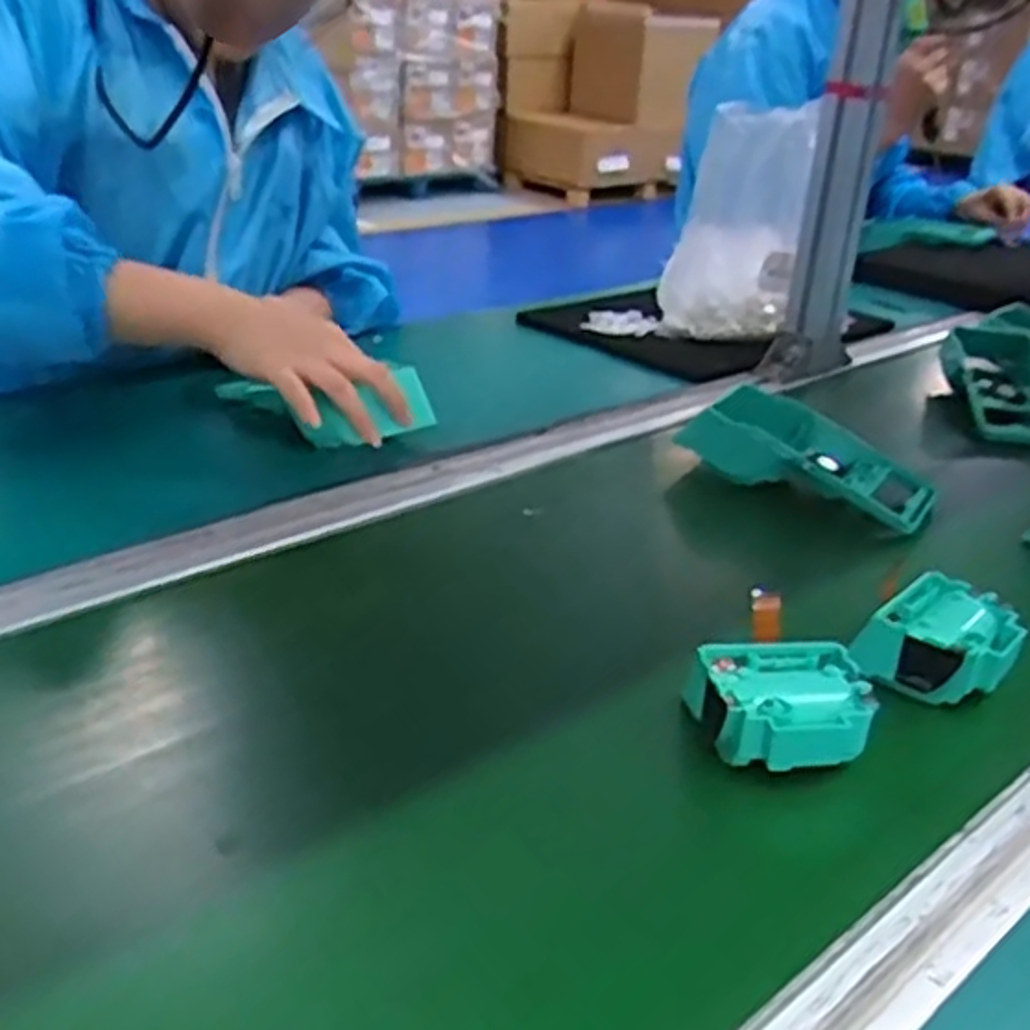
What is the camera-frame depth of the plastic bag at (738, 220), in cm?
110.6
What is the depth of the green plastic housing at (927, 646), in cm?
59.6
